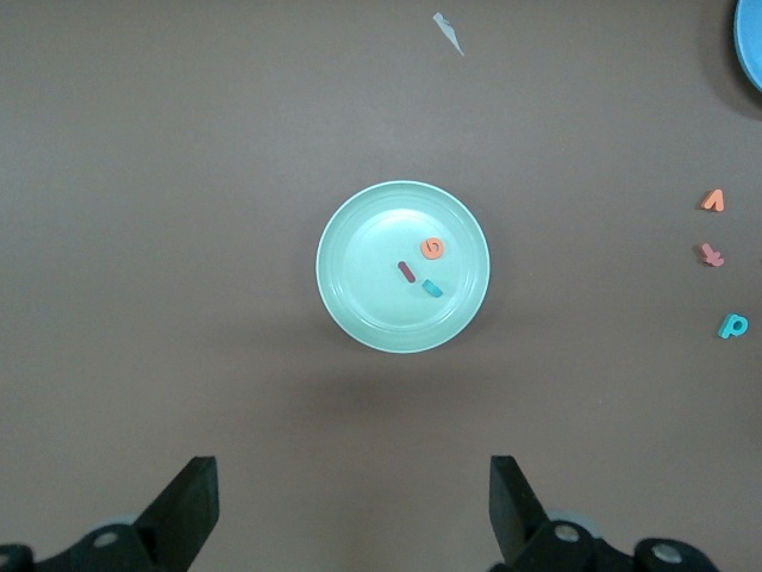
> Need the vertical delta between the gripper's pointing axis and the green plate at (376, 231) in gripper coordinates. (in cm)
9.8 up
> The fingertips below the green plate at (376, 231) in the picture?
yes
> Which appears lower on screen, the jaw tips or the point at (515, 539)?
the point at (515, 539)
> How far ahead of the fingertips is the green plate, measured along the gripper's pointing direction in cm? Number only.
38.5
